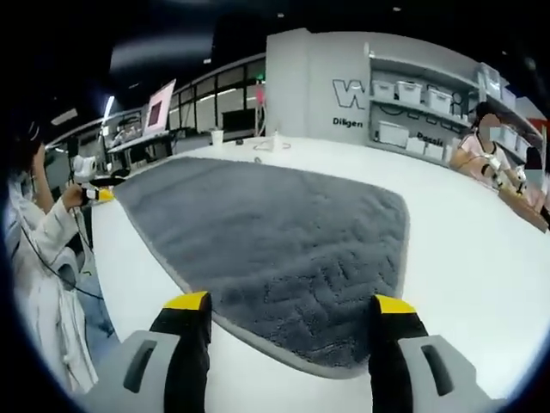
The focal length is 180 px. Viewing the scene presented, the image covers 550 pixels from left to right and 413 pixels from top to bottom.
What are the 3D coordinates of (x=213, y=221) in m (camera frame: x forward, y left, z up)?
(0.212, 0.085, -0.010)

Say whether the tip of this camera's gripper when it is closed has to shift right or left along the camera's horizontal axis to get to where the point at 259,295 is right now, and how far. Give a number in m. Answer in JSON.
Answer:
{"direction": "left", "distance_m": 0.029}

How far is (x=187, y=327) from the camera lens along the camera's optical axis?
0.066m

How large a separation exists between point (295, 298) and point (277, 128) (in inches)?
116.78

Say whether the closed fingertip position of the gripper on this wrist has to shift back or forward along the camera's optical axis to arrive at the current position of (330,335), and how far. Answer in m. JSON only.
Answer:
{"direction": "back", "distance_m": 0.035}

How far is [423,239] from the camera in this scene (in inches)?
6.86

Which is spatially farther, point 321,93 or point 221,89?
point 221,89

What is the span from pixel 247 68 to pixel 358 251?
423.6 cm

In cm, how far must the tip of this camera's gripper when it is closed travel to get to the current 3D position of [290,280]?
0.9

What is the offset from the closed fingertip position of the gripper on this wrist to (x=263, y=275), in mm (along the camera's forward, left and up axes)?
(12, 27, 6)

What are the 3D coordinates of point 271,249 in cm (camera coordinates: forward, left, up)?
(16.7, 1.1, -3.4)

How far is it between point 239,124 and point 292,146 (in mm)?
2806

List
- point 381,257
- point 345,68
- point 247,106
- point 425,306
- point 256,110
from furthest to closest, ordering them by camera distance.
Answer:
point 247,106 → point 256,110 → point 345,68 → point 381,257 → point 425,306

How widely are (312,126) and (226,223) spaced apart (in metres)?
2.769

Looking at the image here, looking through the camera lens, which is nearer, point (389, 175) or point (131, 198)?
point (131, 198)

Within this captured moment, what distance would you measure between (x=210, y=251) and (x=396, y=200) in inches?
11.37

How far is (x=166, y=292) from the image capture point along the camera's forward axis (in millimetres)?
118

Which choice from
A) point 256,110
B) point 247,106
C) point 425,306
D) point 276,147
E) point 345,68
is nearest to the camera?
point 425,306

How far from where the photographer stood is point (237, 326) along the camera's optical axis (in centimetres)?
10.0

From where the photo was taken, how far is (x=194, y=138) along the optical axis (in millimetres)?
2117

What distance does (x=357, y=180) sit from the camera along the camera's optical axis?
0.363 metres

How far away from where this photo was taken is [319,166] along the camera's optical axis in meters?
0.457

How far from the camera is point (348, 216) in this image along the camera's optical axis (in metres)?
0.223

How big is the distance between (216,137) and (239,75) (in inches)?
134.58

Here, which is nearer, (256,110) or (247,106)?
(256,110)

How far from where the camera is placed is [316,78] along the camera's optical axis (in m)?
2.188

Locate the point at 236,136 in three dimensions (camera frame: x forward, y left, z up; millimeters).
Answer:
(2570, 718, 1194)
